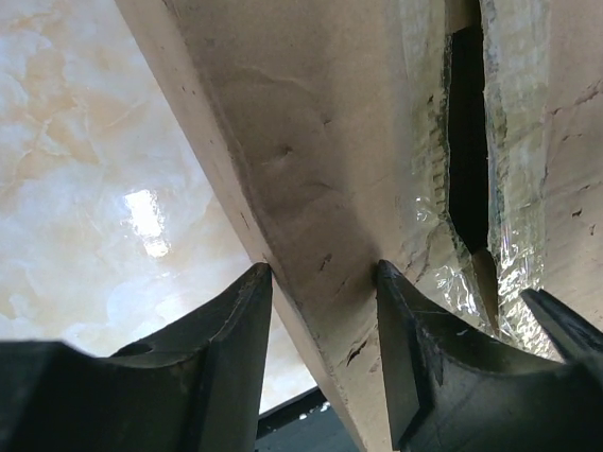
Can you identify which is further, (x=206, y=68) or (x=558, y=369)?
(x=206, y=68)

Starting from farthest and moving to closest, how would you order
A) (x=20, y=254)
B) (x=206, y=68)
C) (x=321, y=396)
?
(x=321, y=396) > (x=20, y=254) > (x=206, y=68)

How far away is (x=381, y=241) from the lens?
0.134 m

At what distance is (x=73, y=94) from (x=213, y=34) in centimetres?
10.9

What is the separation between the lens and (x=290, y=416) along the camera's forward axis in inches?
11.74

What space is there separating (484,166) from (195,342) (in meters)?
0.118

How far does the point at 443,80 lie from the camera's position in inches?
4.68

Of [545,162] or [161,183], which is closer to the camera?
[545,162]

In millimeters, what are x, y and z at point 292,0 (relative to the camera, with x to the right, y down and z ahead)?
(-2, -47, 86)

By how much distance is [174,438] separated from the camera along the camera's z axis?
6.3cm

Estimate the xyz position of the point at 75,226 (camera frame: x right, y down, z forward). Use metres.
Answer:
(-0.098, 0.000, 0.184)

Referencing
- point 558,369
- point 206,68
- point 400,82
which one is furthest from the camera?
point 400,82

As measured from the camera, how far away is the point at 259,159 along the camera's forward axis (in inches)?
3.83

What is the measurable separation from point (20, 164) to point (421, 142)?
152mm

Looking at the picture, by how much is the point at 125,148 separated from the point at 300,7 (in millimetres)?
119

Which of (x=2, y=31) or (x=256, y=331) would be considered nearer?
(x=256, y=331)

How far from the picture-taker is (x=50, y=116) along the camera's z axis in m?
0.163

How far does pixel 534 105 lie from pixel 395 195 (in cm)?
5.7

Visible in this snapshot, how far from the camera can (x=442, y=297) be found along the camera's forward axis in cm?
17.1

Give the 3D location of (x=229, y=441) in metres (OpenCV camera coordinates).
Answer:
(-0.015, 0.044, 0.086)

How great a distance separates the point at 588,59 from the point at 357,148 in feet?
0.304

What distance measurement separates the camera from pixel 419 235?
150 millimetres

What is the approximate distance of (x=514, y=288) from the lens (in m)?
0.173
